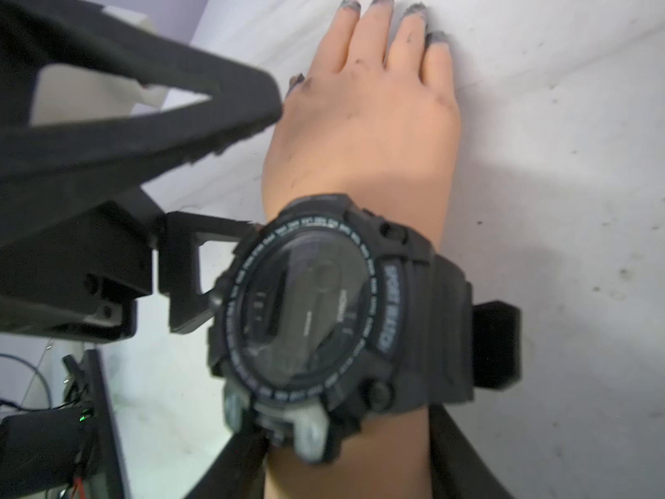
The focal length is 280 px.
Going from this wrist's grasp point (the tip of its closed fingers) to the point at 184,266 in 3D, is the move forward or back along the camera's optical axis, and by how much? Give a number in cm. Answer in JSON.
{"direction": "forward", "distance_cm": 6.5}

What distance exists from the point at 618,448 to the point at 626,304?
0.04m

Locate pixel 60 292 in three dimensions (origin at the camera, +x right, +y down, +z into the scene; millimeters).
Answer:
(-82, 12, 89)

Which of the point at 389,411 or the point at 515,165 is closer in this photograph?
the point at 389,411

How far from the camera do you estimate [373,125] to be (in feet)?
0.32

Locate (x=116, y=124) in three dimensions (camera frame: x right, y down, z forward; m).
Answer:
(-0.045, -0.024, 0.059)

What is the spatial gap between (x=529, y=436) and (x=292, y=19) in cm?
31.6

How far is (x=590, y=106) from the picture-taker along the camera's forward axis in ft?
0.32

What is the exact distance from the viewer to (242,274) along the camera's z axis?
70 mm

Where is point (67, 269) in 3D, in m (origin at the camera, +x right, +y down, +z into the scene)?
(-0.085, 0.006, 0.093)

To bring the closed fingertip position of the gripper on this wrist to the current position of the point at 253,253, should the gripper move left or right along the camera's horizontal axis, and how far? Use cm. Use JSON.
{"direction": "left", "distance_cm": 2.4}

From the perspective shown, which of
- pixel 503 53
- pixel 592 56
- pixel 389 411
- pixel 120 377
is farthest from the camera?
pixel 120 377

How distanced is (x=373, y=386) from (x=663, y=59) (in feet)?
0.45

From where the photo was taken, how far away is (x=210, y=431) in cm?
19.1

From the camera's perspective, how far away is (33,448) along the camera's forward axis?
0.25 metres

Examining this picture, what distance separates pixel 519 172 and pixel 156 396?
0.974ft

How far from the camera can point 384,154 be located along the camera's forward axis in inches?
3.65

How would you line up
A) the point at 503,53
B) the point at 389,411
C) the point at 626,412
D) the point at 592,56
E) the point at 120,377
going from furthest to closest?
the point at 120,377
the point at 503,53
the point at 592,56
the point at 626,412
the point at 389,411

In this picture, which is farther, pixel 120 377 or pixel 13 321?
pixel 120 377

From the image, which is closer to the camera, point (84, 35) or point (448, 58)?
point (84, 35)

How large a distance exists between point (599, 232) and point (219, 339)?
0.392 feet

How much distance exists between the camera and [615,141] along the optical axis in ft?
0.30

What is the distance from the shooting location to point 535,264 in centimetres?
9.8

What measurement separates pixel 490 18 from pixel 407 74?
0.06m

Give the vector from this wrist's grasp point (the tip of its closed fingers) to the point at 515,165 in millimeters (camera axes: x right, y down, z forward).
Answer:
(69, -80, 13)

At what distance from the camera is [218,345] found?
0.214 ft

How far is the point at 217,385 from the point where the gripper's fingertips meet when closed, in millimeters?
137
